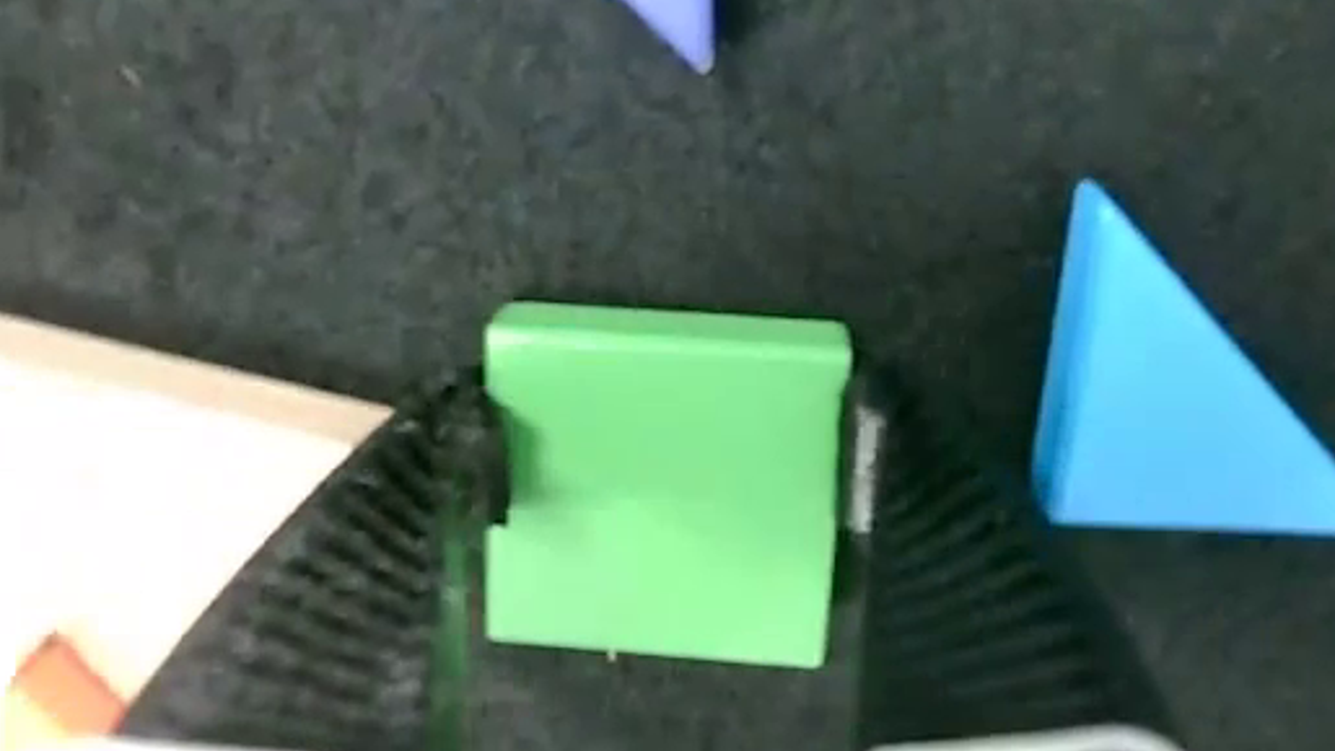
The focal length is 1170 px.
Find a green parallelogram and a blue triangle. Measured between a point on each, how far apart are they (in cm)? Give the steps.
Green parallelogram: at (672, 436), depth ≈ 11.5 cm
Blue triangle: at (1167, 431), depth ≈ 11.3 cm
Gap across the image ≈ 4.8 cm
Depth gap = 11.5 - 11.3 = 0.2 cm
Total distance = sqrt(gap across the image^2 + depth gap^2) = sqrt(4.8^2 + 0.2^2) = 4.8 cm
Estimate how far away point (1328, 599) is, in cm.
13.3
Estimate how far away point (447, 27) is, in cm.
11.2
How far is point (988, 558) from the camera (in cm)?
9.8
